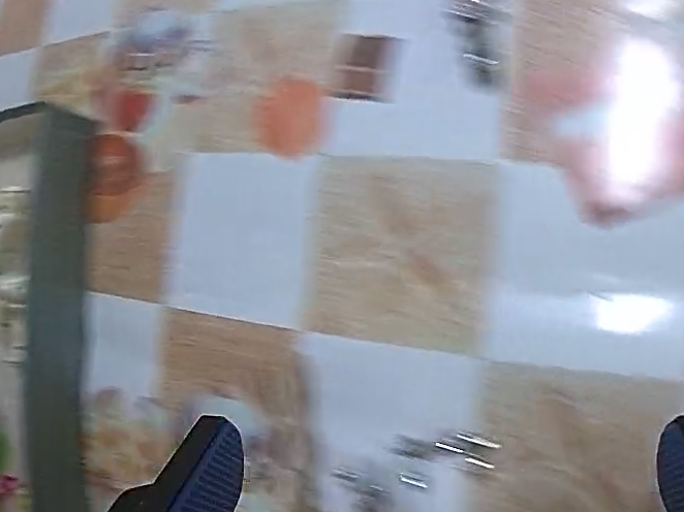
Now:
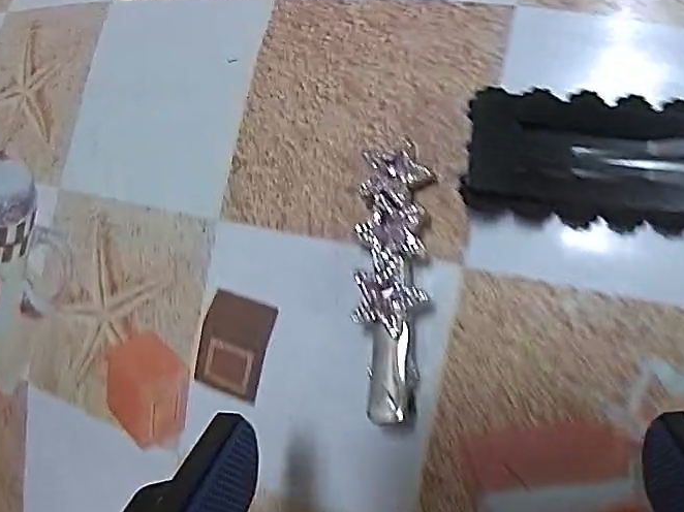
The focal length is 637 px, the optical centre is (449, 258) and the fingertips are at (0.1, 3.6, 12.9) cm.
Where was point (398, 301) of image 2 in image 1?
[479, 13]
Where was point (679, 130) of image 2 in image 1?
out of view
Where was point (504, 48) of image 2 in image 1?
out of view
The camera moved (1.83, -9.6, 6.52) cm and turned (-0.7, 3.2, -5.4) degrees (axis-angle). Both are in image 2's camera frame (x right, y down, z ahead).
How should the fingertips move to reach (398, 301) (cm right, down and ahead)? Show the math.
Match in image 1: (479, 13)
Lens distortion: small
With the camera's turn undone = (479, 13) rotated by (0.7, -3.2, 5.4) degrees = (467, 7)
Shift in y = 7 - 301 = -294 px
Pixels from centre = 7 - 258 = -251 px
Depth = (focal length · move down - pixels from centre · move ahead) / shift = (637 · (-9.6) - (-251) · 6.52) / (-294) = (-6115.2 - (-1636.52)) / (-294) = -4478.68 / (-294) = 15.2 cm
Right of the camera = (x - centre x) · depth / focal length = (398 - 449) · 15.2 / 637 = -1.2 cm
Down from the camera = (y - centre y) · depth / focal length = (301 - 258) · 15.2 / 637 = 1.0 cm
From the fingertips = (right, down, depth) - fingertips = (-1.2, 1.0, 15.2) - (0.1, 3.6, 12.9) = (-1.3, -2.6, 2.3) cm
Is that point where the fingertips would close? no
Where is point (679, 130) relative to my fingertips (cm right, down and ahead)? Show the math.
Match in image 1: out of view, so can't triangulate
Estimated depth ≈ 12.7 cm
Right of the camera ≈ 4.9 cm
Down from the camera ≈ -2.7 cm
From the fingertips = (right, down, depth) - fingertips = (4.9, -2.7, 12.7) - (0.1, 3.6, 12.9) = (4.8, -6.3, -0.2) cm
Is that point where the fingertips would close? no
